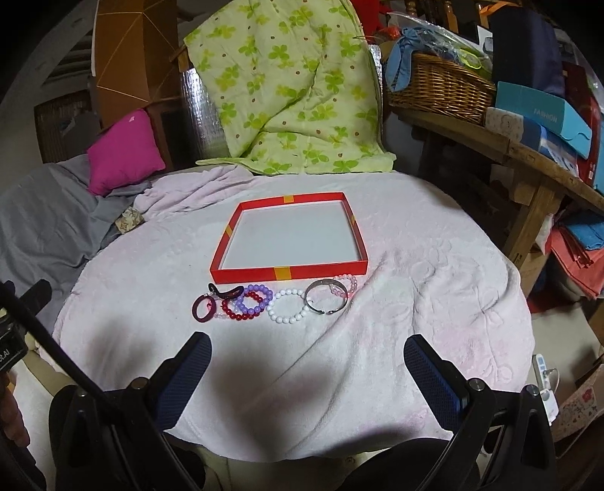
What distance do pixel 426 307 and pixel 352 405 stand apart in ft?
0.604

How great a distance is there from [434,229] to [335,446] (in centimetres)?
47.4

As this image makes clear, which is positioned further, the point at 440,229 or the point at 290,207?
the point at 290,207

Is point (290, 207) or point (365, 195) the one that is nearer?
point (290, 207)

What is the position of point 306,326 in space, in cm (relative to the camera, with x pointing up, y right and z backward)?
(-8.5, 0.1, -31.7)

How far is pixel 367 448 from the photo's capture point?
21.5 centimetres

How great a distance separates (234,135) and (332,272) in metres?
0.909

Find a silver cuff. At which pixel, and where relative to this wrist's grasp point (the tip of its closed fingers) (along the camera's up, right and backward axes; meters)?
[326,296], offset (-0.010, 0.030, -0.223)

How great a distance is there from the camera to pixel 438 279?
358mm

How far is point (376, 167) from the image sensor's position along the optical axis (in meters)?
0.775

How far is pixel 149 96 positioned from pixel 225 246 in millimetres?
978

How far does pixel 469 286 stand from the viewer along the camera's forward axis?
340 mm

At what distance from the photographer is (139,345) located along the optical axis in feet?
1.000

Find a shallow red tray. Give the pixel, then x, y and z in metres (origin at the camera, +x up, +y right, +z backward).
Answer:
(288, 272), at (-0.011, -0.028, -0.373)

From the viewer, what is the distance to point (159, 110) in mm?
766

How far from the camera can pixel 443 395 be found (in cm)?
6.5

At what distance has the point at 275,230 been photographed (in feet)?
1.626

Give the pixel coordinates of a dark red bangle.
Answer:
[203,308]

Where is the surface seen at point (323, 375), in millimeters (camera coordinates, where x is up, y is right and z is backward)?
(-135, 21, -265)
